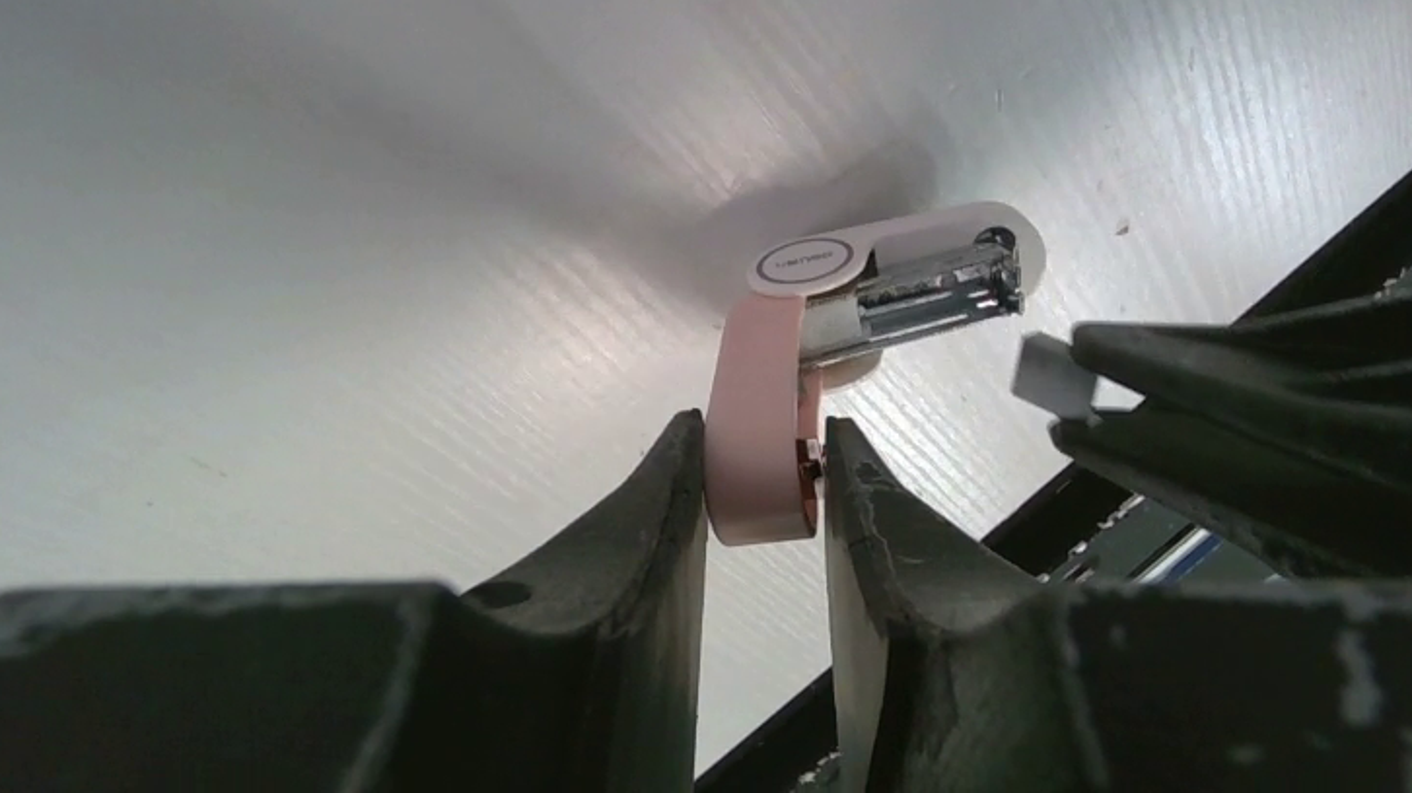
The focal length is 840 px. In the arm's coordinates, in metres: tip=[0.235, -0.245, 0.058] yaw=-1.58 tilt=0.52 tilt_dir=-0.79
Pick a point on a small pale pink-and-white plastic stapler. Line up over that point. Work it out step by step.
Small pale pink-and-white plastic stapler: at (860, 288)
Spot straight below the gripper: (685, 308)
Gap right in the picture: about 0.033 m
Gap up in the picture: about 0.009 m
Picture right, in the arm's axes = (cos(yaw), sin(yaw)) = (cos(-1.58), sin(-1.58)) = (-0.009, -1.000)
Picture up, in the arm's axes = (-sin(yaw), cos(yaw)) = (1.000, -0.009)
Move = gap right * picture right + gap up * picture up = 0.033 * (-0.009, -1.000) + 0.009 * (1.000, -0.009) = (0.009, -0.033) m
Goal = tip + move = (0.235, -0.245) + (0.009, -0.033) = (0.244, -0.278) m
Length of the move = sqrt(0.009^2 + (-0.033)^2) = 0.034 m
Lined up before moving (within 0.02 m)? 0.034 >= 0.02, so no
